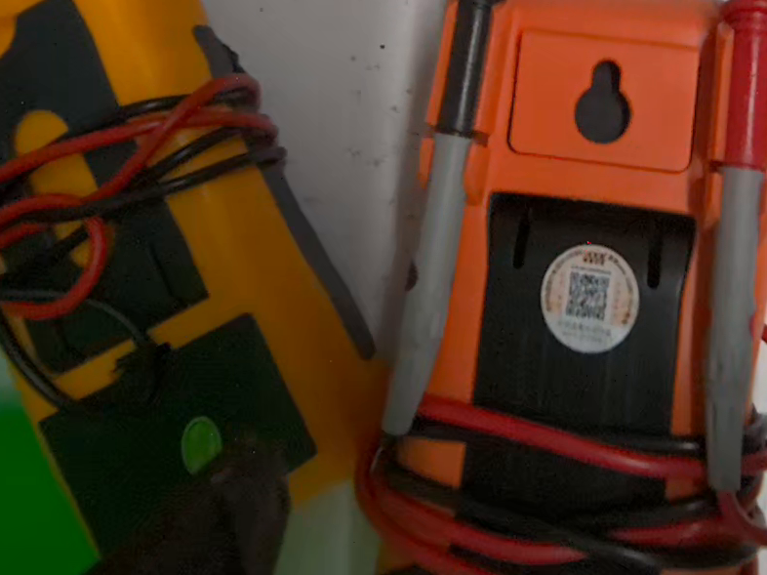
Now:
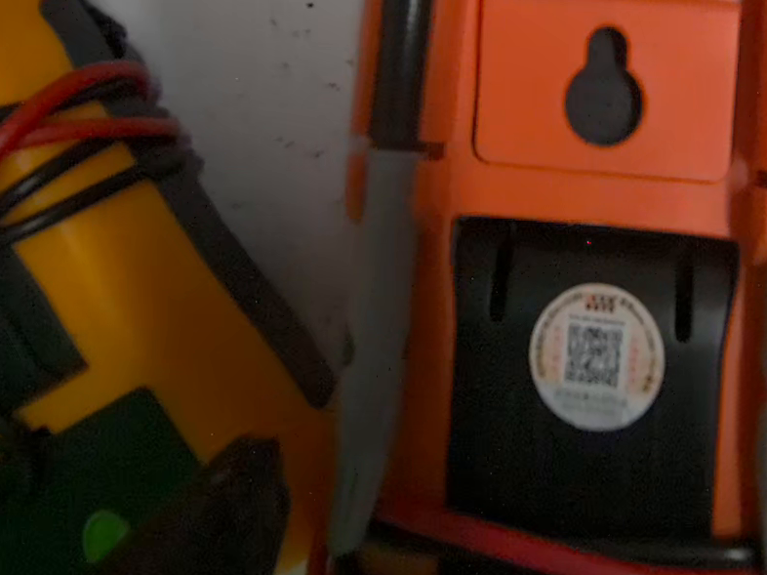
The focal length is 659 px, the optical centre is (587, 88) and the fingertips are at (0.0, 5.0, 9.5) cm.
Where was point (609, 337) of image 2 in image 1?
[599, 282]
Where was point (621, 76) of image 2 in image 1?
[615, 95]
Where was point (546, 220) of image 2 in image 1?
[558, 195]
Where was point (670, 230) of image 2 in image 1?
[646, 207]
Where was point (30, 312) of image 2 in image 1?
[170, 252]
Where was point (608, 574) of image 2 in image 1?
[592, 452]
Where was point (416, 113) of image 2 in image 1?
[472, 112]
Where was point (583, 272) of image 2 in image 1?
[582, 236]
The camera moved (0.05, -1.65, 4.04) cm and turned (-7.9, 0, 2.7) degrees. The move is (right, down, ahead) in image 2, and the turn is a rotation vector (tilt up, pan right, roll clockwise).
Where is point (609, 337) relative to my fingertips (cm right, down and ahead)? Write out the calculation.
In image 1: (599, 282)
Lens distortion: small
Corrected for the turn = (599, 282) rotated by (7.9, 0, -2.7) degrees = (605, 186)
Parallax in y = 186 - 337 = -151 px
Pixels from centre = 186 - 88 = 98 px
Depth = (focal length · move down - pixels from centre · move ahead) / parallax = (659 · (-1.65) - 98 · 4.04) / (-151) = (-1087.35 - 395.92) / (-151) = -1483.27 / (-151) = 9.8 cm
Right of the camera ≈ 0.3 cm
Down from the camera ≈ 3.5 cm
From the fingertips = (right, down, depth) - fingertips = (0.3, 3.5, 9.8) - (0.0, 5.0, 9.5) = (0.3, -1.5, 0.3) cm
If I closed now, would that point be between the fingertips? maybe
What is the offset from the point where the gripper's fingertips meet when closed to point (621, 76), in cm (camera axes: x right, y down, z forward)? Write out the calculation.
In image 1: (615, 95)
Lens distortion: small
Corrected for the turn = (615, 95) rotated by (7.9, 0, -2.7) degrees = (613, 2)
Parallax in y = 2 - 76 = -74 px
Pixels from centre = 2 - 88 = -86 px
Depth = (focal length · move down - pixels from centre · move ahead) / parallax = (659 · (-1.65) - (-86) · 4.04) / (-74) = (-1087.35 - (-347.44)) / (-74) = -739.91 / (-74) = 10.0 cm
Right of the camera = (x - centre x) · depth / focal length = (621 - 587) · 10.0 / 659 = 0.5 cm
Down from the camera = (y - centre y) · depth / focal length = (76 - 88) · 10.0 / 659 = -0.2 cm
From the fingertips = (right, down, depth) - fingertips = (0.5, -0.2, 10.0) - (0.0, 5.0, 9.5) = (0.5, -5.2, 0.5) cm
If I closed now, would that point be between the fingertips? no
